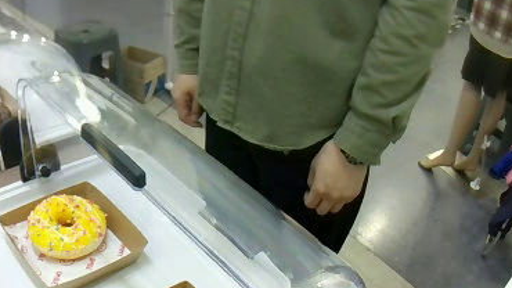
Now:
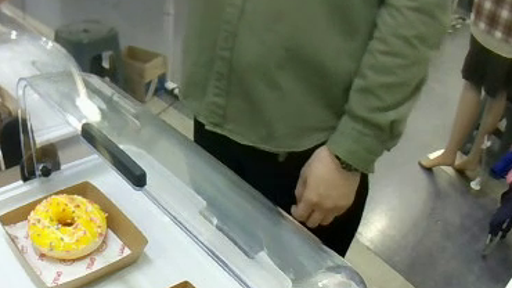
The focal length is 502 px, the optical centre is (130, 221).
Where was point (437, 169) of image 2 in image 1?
[437, 169]
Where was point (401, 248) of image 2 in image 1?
[401, 248]
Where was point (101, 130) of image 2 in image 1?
[101, 131]
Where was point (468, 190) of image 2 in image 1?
[467, 190]
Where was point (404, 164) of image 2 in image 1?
[404, 164]
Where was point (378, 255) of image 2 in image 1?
[377, 255]
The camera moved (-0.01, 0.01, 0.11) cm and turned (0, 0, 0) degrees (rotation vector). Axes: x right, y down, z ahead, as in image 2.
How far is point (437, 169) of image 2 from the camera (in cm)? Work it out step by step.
Same point in image 1: (437, 169)
Lens distortion: too large to triangulate
Depth by eye ≈ 202.7 cm
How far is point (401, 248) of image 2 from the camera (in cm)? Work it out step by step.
Same point in image 1: (401, 248)
Lens distortion: too large to triangulate
Depth by eye ≈ 167.8 cm
